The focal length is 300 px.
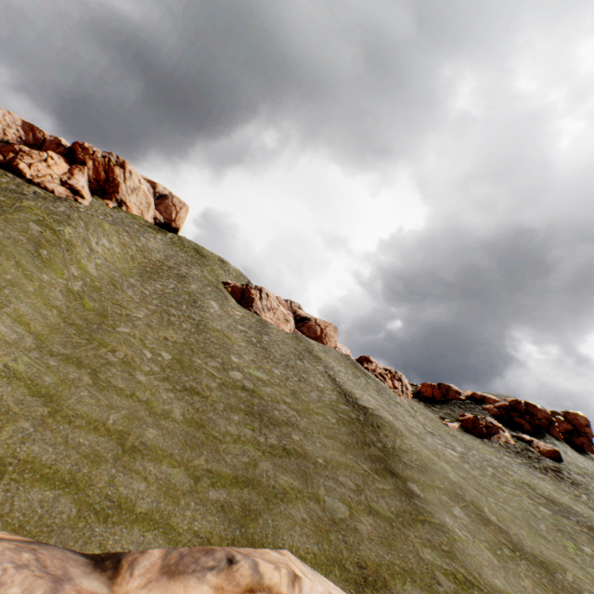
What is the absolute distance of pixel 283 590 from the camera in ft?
21.4

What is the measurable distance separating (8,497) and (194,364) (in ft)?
48.4

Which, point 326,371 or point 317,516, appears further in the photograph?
point 326,371

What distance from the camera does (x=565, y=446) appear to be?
47.0 meters

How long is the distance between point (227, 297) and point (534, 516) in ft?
146

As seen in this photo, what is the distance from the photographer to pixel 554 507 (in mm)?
26703

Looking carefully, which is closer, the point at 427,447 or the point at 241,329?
the point at 427,447

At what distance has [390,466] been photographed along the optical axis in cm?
1891

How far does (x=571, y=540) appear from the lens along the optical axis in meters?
21.1

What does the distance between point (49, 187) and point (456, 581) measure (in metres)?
66.4

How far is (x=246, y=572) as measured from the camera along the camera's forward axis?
6453 mm

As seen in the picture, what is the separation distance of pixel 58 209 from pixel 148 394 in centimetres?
2302

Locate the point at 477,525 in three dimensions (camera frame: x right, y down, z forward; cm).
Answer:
(1015, 1287, 1670)

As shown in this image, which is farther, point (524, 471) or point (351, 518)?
point (524, 471)

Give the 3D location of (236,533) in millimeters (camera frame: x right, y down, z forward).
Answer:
(-2120, 8239, 10359)

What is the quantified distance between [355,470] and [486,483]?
57.5 feet

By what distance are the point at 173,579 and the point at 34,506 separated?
5036 millimetres

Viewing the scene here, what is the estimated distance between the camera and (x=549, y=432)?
161 feet

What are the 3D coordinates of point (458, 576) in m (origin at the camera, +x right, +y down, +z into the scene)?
(6.37, 11.07, 11.75)

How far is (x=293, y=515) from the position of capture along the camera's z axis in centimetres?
1210

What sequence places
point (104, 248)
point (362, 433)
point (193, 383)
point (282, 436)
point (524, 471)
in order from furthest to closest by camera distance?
1. point (524, 471)
2. point (104, 248)
3. point (362, 433)
4. point (193, 383)
5. point (282, 436)

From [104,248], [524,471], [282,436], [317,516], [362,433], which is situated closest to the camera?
[317,516]

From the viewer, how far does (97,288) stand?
24000 millimetres
